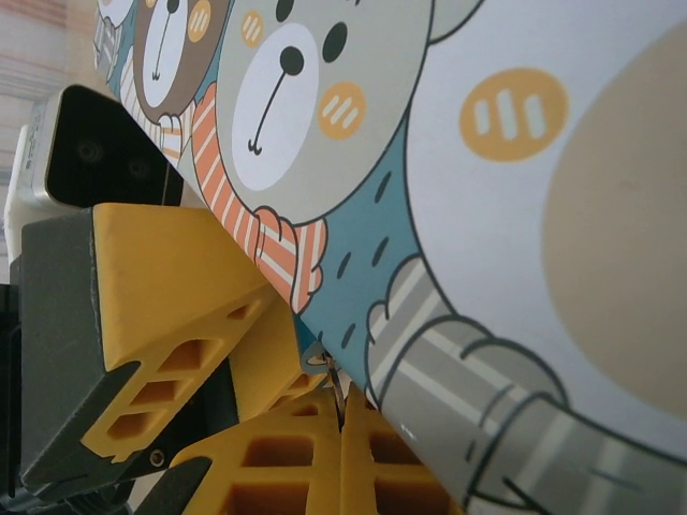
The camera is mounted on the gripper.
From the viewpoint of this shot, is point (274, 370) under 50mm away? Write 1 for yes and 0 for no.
0
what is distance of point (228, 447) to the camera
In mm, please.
67
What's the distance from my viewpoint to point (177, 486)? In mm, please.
57
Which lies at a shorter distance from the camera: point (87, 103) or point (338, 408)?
point (338, 408)
